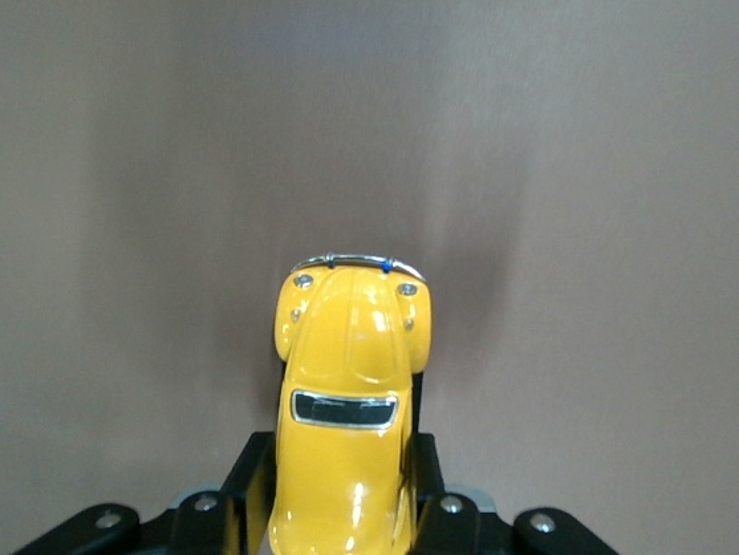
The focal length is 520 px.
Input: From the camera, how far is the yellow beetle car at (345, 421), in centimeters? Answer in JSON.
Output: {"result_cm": 13.9}
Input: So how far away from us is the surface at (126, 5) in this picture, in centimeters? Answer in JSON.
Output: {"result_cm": 16.0}
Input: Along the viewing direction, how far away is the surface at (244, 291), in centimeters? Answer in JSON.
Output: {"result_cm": 17.0}
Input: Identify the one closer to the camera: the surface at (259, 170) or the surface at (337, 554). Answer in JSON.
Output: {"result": "surface at (337, 554)"}
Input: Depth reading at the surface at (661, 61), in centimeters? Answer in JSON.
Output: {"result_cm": 16.0}
